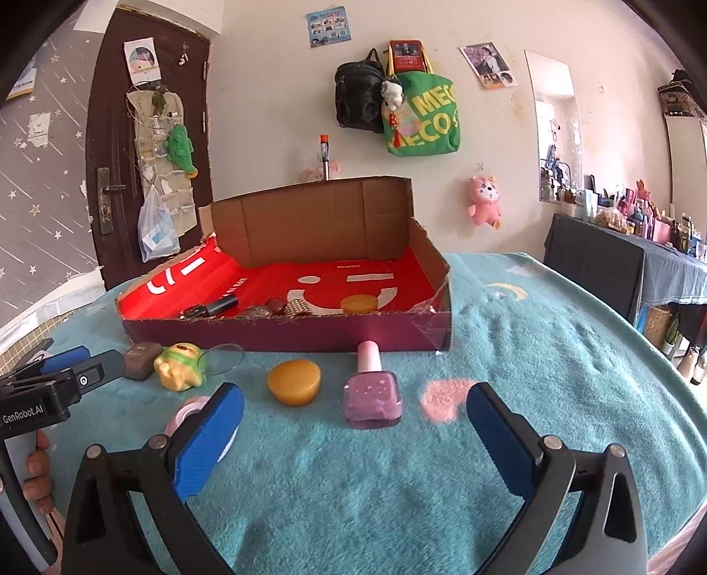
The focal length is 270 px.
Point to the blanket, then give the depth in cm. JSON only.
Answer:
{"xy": [443, 400], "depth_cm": 16.7}

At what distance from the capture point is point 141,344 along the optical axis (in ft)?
0.718

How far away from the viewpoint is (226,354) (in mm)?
234

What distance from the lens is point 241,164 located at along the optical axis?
120.8 cm

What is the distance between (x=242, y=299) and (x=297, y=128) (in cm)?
115.6

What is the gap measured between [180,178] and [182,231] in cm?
26.6

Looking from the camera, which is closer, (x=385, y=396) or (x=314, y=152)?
(x=385, y=396)

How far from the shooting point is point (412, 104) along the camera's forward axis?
83.3 cm

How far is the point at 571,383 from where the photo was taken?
0.502ft

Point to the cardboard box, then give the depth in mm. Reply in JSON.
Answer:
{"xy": [286, 341], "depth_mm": 221}

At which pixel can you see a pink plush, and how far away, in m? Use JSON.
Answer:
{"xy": [484, 200], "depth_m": 1.034}

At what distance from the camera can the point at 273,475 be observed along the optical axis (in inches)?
4.84

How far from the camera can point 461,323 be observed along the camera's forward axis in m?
0.251

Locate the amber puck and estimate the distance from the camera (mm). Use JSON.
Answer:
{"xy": [294, 381], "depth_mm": 173}

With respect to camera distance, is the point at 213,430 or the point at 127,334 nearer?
the point at 213,430

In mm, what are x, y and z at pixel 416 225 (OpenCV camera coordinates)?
(77, -101, 319)

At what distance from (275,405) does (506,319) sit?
236mm

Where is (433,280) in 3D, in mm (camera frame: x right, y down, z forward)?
(75, -26, 249)

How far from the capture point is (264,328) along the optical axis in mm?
211

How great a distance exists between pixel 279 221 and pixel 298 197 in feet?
0.171

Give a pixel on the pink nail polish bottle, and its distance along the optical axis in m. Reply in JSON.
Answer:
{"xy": [372, 391], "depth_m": 0.159}
